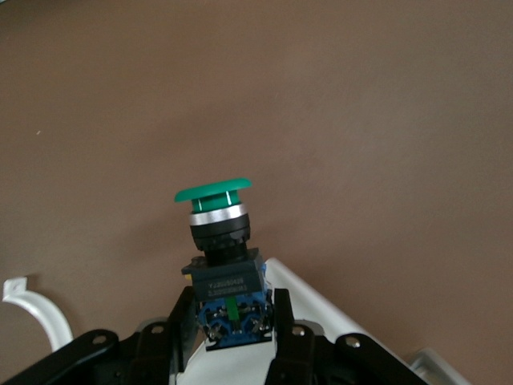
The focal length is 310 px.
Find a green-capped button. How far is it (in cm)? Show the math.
Position in the image: (218, 196)
Edges: (211, 184), (216, 208)
Span in pixels = √((216 − 211)² + (208 − 184)²) = 25 px
Real span ≈ 1.2 cm
Depth = focal length × real span ÷ span in pixels = 310 × 1.2 ÷ 25 = 14.9 cm
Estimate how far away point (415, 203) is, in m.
0.35
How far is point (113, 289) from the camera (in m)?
0.40
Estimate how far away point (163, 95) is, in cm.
39.9
